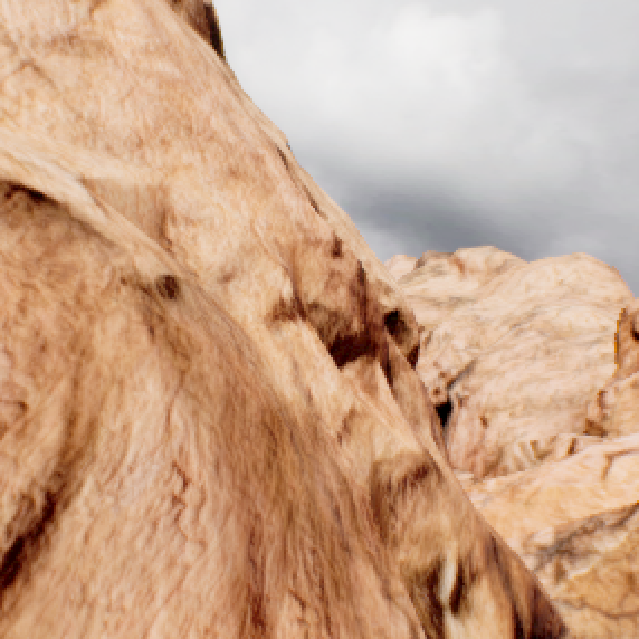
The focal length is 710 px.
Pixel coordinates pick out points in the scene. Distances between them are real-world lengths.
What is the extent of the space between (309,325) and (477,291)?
57609 millimetres

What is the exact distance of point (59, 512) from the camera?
9.59ft

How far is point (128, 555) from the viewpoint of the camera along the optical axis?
119 inches

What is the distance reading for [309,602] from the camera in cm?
386

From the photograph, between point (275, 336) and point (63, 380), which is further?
point (275, 336)

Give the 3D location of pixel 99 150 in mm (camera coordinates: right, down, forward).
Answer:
(-1524, -1172, 4850)

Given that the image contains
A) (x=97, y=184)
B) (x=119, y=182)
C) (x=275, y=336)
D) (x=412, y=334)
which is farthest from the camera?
(x=412, y=334)

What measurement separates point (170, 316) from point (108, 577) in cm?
134

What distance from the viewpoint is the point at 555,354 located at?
36675 mm

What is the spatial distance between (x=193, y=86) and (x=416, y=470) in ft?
12.8

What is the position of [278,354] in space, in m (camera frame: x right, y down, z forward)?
(-0.31, 0.24, 5.19)

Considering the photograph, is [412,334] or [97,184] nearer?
[97,184]

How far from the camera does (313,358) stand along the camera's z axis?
553cm

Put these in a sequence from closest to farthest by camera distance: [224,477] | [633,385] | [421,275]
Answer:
[224,477] → [633,385] → [421,275]

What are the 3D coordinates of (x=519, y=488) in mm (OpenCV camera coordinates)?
(7179, 6026, 26286)

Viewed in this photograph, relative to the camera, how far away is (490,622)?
6545mm

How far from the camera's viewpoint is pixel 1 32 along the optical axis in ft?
15.3

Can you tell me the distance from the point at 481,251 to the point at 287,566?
6405 cm

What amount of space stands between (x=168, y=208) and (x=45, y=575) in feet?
9.77

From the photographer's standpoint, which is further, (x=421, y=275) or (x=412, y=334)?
(x=421, y=275)

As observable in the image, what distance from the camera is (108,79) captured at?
17.4 feet

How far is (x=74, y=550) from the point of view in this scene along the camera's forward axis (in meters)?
2.91

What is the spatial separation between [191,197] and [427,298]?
184 ft
